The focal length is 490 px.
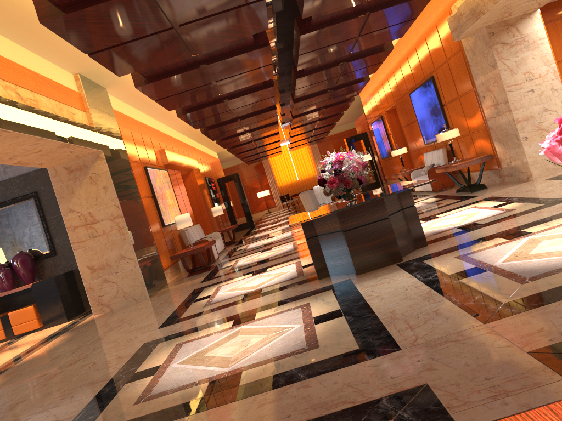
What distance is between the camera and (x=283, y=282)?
613 centimetres

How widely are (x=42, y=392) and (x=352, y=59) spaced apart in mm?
8306

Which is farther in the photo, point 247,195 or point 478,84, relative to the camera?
point 247,195

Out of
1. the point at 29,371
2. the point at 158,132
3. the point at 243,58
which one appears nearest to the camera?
the point at 29,371

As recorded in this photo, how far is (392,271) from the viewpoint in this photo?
488cm

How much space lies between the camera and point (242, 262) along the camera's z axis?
31.2ft

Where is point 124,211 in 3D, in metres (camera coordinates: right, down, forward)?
(-2.80, 0.36, 8.68)

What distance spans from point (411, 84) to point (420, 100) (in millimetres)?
655

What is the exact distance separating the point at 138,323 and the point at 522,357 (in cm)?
523

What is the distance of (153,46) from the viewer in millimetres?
5980

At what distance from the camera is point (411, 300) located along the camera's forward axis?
3.73m

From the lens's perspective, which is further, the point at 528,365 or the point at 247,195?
the point at 247,195

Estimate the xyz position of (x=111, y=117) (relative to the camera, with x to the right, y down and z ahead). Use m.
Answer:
(-3.36, -1.47, 9.63)

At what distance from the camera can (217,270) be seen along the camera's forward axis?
957cm

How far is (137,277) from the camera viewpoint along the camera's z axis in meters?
8.57

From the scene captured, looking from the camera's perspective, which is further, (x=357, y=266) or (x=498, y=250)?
(x=357, y=266)

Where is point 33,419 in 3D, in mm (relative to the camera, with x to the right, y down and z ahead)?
(-1904, 1758, 3736)

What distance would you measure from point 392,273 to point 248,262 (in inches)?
187

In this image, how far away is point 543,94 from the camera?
26.9ft

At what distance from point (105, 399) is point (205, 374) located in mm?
827

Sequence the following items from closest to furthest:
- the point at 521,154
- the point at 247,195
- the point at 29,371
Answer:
the point at 29,371 < the point at 521,154 < the point at 247,195

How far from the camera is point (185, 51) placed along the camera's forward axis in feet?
21.4

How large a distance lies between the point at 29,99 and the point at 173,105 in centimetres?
297
